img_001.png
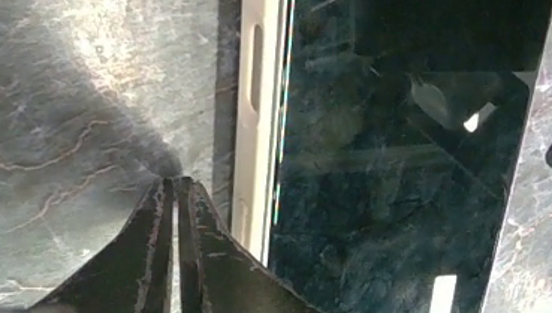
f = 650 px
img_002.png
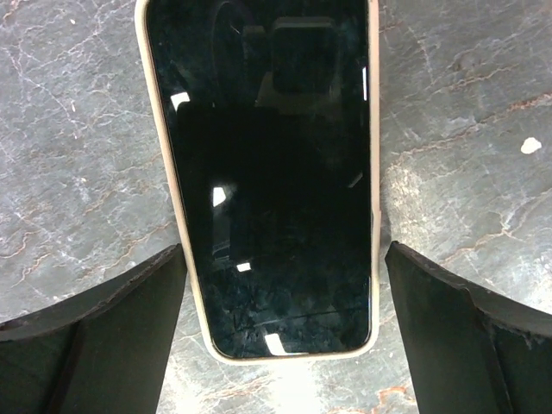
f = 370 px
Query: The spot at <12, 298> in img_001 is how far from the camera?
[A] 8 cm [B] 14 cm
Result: [B] 14 cm
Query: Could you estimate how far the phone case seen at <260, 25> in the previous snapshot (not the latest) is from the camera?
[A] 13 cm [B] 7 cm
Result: [A] 13 cm
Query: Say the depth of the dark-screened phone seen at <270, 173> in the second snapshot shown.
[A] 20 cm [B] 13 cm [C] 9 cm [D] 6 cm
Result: [B] 13 cm
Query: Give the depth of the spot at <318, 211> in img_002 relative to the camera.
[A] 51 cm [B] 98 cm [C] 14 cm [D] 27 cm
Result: [C] 14 cm
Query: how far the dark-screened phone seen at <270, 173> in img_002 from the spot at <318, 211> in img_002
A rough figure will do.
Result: 2 cm
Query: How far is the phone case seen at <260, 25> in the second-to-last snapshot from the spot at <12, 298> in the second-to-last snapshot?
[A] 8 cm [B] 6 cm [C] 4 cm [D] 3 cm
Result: [A] 8 cm
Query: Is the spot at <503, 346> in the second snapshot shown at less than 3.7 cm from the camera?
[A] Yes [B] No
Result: [B] No
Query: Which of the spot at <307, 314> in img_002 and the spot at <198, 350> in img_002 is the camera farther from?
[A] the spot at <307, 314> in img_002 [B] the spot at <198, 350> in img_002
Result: [B] the spot at <198, 350> in img_002
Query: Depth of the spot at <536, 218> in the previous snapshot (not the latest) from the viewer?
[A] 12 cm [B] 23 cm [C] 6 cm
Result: [B] 23 cm
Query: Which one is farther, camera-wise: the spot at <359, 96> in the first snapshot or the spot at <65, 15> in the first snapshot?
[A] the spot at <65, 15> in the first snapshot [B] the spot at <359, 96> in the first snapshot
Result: [B] the spot at <359, 96> in the first snapshot
